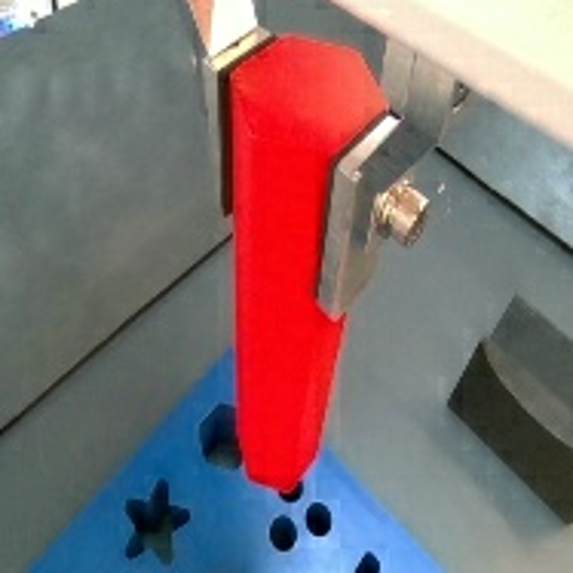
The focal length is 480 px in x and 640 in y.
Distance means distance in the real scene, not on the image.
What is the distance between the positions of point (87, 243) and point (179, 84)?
15.1cm

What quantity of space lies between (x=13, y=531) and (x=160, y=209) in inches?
9.70

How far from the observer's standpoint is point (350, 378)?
447 millimetres

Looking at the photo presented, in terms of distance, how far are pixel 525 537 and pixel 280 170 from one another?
36.9 cm

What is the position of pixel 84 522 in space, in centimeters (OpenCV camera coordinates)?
(-13.7, 12.0, 30.8)

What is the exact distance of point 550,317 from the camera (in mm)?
509

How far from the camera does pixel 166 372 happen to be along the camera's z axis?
430mm

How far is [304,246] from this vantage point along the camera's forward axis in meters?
0.136

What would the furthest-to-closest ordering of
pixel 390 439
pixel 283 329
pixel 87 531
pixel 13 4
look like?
pixel 13 4 → pixel 390 439 → pixel 87 531 → pixel 283 329

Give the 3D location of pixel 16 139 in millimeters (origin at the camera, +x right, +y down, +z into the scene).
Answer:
(-222, -91, 386)

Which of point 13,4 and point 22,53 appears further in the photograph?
point 13,4

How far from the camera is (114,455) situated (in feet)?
1.265

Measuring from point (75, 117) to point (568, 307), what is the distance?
1.662 feet

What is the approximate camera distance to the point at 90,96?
0.423 m

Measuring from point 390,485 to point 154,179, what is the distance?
0.300 m

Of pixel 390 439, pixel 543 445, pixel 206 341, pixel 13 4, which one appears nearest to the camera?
pixel 543 445

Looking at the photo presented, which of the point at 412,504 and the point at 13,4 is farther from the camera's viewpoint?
the point at 13,4

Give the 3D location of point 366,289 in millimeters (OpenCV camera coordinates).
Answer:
(82, 3, 505)

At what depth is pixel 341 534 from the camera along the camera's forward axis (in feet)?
1.057

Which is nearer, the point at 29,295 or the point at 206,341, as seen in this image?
the point at 29,295

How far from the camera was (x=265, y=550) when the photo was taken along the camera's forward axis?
31.1 centimetres

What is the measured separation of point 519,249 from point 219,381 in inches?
14.66

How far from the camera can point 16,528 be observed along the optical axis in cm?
34.7
